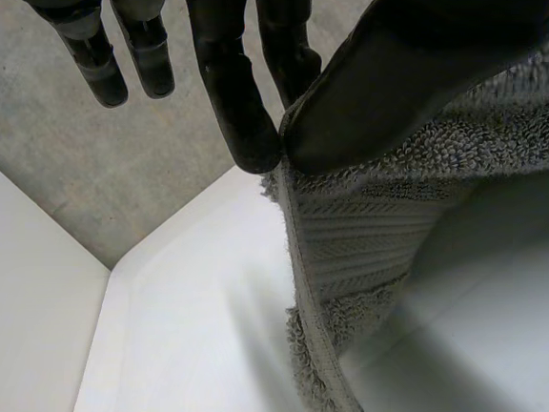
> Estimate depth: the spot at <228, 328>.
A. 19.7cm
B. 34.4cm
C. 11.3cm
B
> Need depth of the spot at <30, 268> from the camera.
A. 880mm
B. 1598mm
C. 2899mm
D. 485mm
D
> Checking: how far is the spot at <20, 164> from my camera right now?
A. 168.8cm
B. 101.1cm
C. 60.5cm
C
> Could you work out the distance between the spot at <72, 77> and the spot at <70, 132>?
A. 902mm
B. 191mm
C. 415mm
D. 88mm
D
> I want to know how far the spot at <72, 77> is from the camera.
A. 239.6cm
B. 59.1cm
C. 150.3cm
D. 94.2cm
B
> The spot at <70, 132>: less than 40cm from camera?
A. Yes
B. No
B
